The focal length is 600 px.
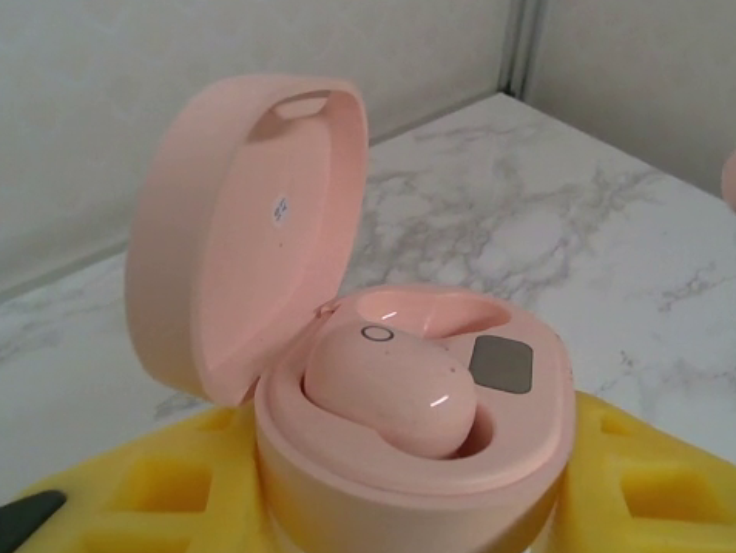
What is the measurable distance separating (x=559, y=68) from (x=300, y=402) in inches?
31.10

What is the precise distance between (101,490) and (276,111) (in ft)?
0.151

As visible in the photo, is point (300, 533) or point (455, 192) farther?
point (455, 192)

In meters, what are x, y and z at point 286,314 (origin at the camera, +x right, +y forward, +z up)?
(-0.012, 0.094, -0.006)

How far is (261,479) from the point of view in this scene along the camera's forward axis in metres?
0.071

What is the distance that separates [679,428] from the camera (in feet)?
1.311

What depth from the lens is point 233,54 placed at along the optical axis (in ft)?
1.712

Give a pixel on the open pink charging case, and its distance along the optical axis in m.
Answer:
(412, 495), 0.059 m

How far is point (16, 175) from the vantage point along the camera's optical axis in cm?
46.1

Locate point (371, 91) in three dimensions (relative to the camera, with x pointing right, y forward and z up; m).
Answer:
(0.004, 0.658, 0.204)

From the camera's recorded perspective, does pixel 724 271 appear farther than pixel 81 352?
Yes

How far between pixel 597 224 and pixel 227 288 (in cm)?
54.3

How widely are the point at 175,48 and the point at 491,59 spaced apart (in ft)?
1.453

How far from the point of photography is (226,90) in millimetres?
65

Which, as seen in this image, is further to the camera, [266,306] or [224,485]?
[266,306]

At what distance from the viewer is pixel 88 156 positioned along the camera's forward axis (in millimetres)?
490

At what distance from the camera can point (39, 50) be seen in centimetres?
42.2

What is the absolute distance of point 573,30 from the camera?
0.719 m
